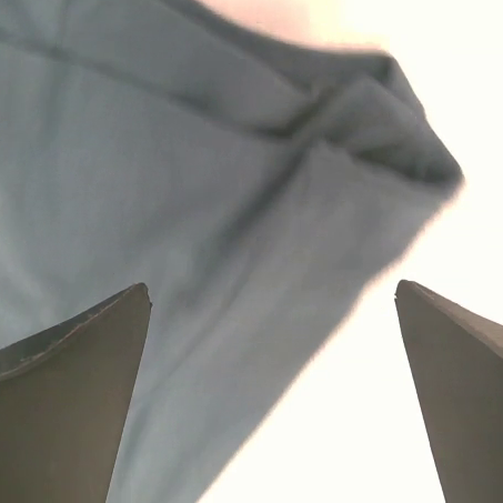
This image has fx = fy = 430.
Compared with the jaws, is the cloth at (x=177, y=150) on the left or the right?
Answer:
left
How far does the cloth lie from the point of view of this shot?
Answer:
about 22 cm
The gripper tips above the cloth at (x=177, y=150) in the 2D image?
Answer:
no
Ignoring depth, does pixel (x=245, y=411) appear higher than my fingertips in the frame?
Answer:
no
